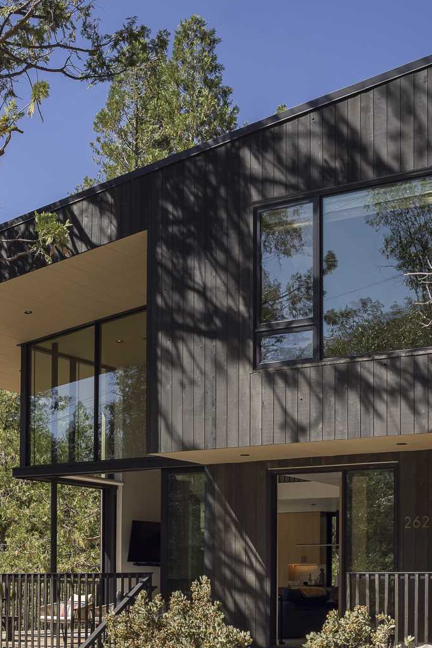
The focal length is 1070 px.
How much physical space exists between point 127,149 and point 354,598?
20.3 metres

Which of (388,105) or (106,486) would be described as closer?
(388,105)

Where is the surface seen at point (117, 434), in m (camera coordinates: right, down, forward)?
(-1.42, 1.59, 15.33)

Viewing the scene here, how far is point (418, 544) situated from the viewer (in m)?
11.8

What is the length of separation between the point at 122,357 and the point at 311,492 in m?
3.40

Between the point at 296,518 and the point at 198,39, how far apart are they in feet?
52.6

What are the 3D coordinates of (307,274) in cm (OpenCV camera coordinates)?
(96, -52, 1131)

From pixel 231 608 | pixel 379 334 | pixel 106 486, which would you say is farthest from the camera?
pixel 106 486

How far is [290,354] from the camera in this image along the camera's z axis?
11393 millimetres

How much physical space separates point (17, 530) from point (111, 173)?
34.0 ft

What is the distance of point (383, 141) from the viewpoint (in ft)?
35.8

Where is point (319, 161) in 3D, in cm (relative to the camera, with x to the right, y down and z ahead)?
(109, -173, 1140)

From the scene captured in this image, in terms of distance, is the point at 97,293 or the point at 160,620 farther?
the point at 97,293

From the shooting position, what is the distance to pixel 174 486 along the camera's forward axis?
1429 cm

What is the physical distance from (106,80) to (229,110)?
14636 mm

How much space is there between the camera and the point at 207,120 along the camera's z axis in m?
28.5

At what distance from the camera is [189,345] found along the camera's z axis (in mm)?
12194

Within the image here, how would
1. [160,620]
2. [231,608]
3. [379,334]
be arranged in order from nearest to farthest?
[160,620] < [379,334] < [231,608]

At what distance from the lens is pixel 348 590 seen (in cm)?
1078

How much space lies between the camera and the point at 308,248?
11.4 m

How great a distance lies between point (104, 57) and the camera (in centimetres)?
1416

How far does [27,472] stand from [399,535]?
694 centimetres

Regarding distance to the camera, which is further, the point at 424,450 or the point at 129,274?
the point at 129,274
